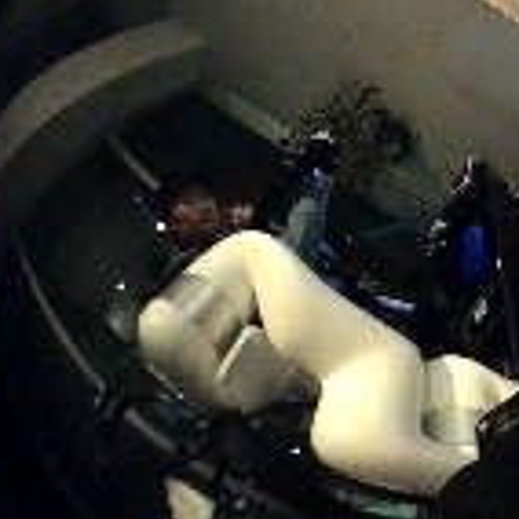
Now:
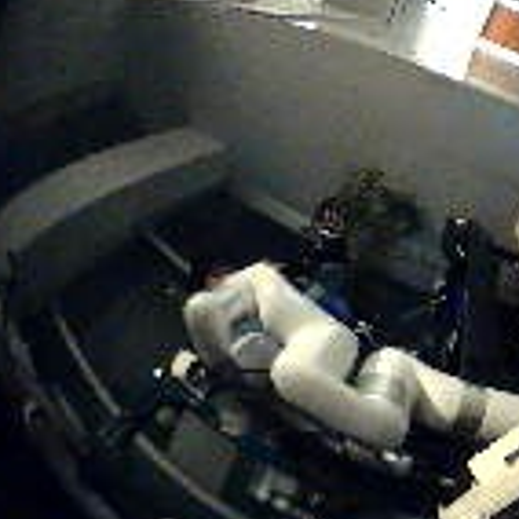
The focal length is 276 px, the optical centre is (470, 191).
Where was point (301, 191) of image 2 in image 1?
[284, 100]
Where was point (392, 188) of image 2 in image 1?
[387, 107]
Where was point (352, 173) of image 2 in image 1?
[343, 85]
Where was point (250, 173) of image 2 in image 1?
[228, 76]
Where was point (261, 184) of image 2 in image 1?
[238, 89]
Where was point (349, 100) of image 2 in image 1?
[354, 2]
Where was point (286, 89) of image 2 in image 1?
out of view
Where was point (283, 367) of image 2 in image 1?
[342, 445]
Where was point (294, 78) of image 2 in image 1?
out of view
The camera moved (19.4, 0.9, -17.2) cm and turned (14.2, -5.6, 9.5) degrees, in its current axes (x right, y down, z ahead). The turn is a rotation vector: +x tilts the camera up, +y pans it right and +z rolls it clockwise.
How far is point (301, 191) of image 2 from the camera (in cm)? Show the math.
In image 1: (284, 100)
Lens distortion: too large to triangulate
Depth: about 250.2 cm
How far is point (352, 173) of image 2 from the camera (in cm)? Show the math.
In image 1: (343, 85)
Lens distortion: too large to triangulate
Depth: about 233.8 cm
